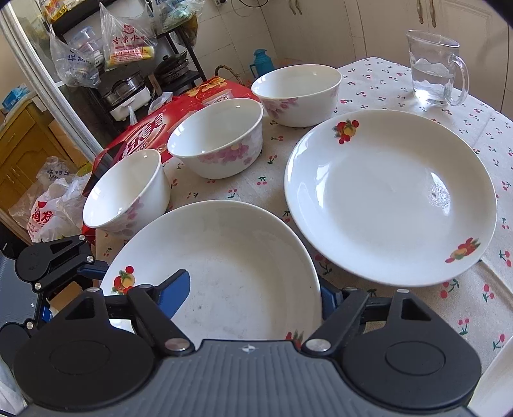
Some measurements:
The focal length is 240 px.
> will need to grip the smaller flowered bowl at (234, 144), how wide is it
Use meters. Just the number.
0.084
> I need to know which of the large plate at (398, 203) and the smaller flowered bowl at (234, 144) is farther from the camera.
smaller flowered bowl
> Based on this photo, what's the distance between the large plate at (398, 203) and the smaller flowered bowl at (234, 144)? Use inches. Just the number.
5.9
